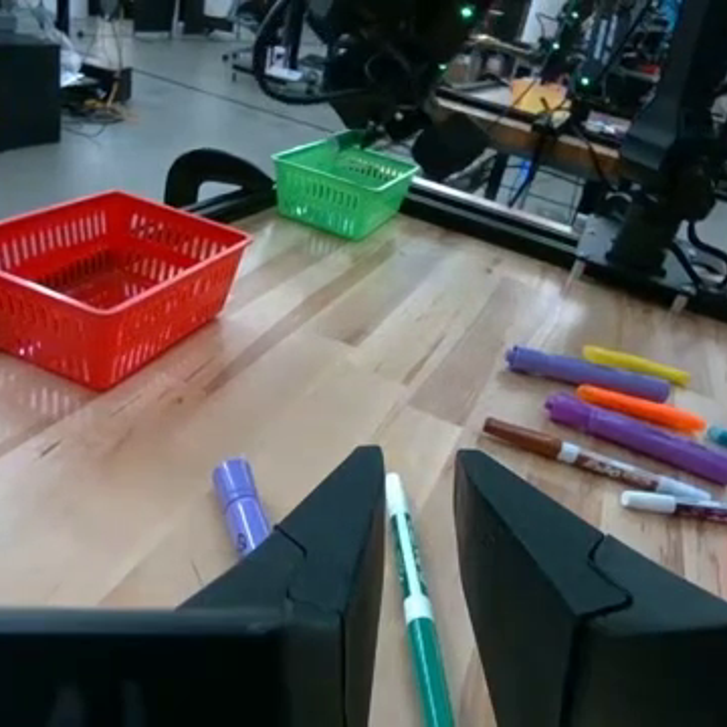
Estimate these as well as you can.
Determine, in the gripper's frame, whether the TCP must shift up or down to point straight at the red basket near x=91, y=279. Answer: down
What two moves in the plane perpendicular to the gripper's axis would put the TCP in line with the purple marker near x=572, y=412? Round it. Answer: 12 cm right / 11 cm down
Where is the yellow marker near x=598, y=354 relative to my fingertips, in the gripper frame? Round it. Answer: 17 cm right / 11 cm down / 40 cm forward
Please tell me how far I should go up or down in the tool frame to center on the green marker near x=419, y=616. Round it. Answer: 12 cm down
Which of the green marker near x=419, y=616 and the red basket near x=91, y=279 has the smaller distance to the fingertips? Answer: the green marker
